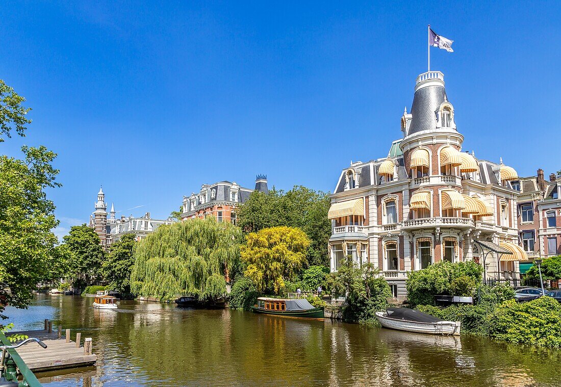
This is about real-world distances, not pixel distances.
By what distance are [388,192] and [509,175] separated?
13.1m

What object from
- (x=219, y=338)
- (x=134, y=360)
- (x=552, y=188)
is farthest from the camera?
(x=552, y=188)

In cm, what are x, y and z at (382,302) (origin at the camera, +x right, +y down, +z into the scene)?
(830, 885, 3581)

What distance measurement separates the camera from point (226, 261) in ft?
161

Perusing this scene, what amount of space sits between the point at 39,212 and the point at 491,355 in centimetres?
2451

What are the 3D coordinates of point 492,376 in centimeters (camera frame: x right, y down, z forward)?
(934, 807, 1945)

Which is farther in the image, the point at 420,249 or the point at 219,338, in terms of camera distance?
the point at 420,249

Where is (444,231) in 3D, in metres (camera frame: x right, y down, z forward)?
(13.58, 3.17, 36.56)

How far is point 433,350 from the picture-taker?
81.3 feet

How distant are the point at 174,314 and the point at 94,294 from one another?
3826cm

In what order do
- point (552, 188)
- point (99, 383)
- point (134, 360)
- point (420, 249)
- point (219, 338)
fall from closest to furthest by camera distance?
point (99, 383), point (134, 360), point (219, 338), point (420, 249), point (552, 188)

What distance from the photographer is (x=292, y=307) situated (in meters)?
40.3

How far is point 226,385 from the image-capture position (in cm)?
1811

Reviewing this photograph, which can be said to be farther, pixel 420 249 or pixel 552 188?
pixel 552 188

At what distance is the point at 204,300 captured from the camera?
51.9m

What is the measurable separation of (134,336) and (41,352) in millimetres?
10068

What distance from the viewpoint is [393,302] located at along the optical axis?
36875 millimetres

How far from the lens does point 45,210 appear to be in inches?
989

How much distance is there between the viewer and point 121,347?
2623 centimetres

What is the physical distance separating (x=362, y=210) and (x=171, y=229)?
69.7ft

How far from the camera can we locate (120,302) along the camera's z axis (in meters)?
62.9

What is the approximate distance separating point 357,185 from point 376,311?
14.4m
